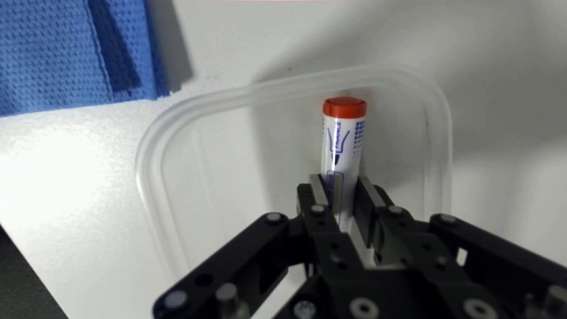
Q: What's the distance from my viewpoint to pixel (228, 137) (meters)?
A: About 0.19m
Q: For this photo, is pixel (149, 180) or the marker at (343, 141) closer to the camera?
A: The marker at (343, 141)
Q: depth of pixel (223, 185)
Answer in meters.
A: About 0.20m
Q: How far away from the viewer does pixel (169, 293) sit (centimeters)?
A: About 9cm
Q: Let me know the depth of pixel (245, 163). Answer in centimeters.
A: About 19cm
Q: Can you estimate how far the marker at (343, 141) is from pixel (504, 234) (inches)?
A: About 5in
